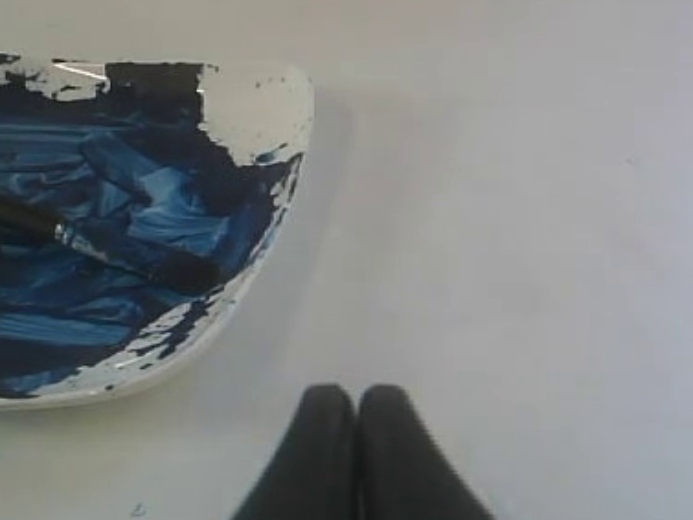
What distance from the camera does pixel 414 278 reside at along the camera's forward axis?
36.7cm

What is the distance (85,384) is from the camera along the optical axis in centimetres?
31.6

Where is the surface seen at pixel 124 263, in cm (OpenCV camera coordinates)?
(-9.3, 0.1, 38.0)

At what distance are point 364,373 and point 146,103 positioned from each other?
22.5 cm

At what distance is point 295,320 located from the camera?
35.2 centimetres

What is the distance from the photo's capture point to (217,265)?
1.234 ft

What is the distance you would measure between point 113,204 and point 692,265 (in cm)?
25.2

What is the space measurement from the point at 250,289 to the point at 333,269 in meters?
0.035

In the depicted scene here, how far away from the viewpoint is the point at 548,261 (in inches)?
14.50

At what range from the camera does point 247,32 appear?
555mm

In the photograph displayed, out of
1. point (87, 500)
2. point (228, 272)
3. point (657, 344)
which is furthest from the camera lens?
point (228, 272)

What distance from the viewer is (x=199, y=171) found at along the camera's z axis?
1.419 ft

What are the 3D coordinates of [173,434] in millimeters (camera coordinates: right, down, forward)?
(-59, 60, 314)

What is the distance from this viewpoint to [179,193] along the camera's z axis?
0.420 metres

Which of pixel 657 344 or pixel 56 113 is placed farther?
pixel 56 113

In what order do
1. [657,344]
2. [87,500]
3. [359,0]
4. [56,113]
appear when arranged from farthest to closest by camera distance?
[359,0]
[56,113]
[657,344]
[87,500]

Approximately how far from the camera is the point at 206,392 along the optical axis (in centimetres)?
32.8

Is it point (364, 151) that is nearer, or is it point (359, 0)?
point (364, 151)

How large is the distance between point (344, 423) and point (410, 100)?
38.5 cm

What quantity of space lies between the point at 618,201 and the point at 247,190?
0.166 meters

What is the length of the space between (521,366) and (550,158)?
13.5 cm

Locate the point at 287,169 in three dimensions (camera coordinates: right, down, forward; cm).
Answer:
(-2.7, -4.1, 41.2)
